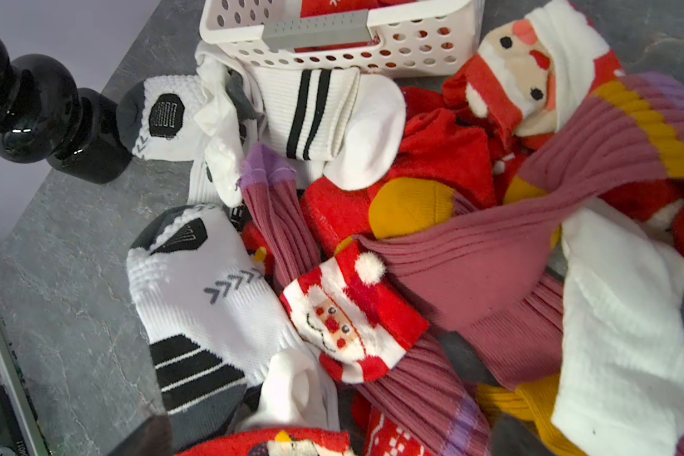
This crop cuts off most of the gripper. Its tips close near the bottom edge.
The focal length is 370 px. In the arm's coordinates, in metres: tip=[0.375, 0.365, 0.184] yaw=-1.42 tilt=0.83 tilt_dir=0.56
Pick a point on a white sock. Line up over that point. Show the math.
White sock: pixel (626, 386)
Spot straight below the gripper: (423, 388)
Error right in the picture: about 0.095 m
Error up in the picture: about 0.005 m
Picture right, in the arm's axes = (cos(yaw), sin(yaw)) = (cos(-1.42), sin(-1.42)) = (0.150, -0.989)
Picture up, in the arm's axes = (-sin(yaw), cos(yaw)) = (0.989, 0.150)
Move = error right * picture right + error up * picture up = 0.095 * (0.150, -0.989) + 0.005 * (0.989, 0.150) = (0.019, -0.093) m
Target = tip + move = (0.375, 0.365) + (0.019, -0.093) = (0.394, 0.272) m
Distance to move = sqrt(0.019^2 + (-0.093)^2) = 0.095 m
Already lined up (within 0.02 m)? 0.095 >= 0.02, so no
